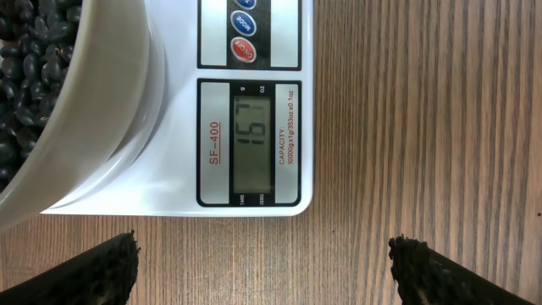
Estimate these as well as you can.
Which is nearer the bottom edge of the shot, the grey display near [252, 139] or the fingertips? The fingertips are nearer the bottom of the shot than the grey display near [252, 139].
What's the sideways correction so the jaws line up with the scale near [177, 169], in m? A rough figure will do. Close to 0.05 meters left.
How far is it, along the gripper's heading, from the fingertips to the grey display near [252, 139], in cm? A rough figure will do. About 7 centimeters along the axis.
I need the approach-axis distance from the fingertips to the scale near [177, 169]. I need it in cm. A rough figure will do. Estimated 6 centimeters.
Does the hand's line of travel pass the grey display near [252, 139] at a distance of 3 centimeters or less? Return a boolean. true
